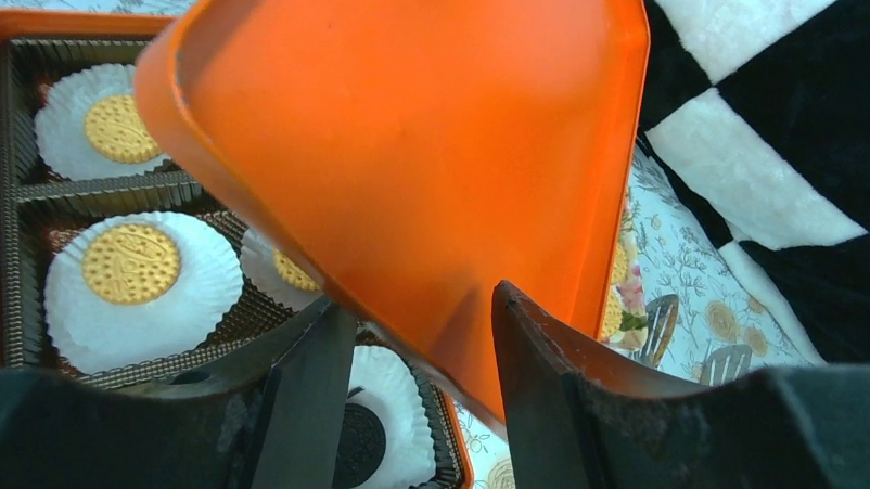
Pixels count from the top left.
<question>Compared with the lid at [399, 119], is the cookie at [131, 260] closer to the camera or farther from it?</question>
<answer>farther</answer>
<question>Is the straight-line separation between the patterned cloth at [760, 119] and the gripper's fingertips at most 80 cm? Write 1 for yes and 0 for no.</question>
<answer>1</answer>
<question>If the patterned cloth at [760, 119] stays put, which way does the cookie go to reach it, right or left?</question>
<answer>right</answer>
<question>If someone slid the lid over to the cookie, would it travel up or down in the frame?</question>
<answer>down</answer>
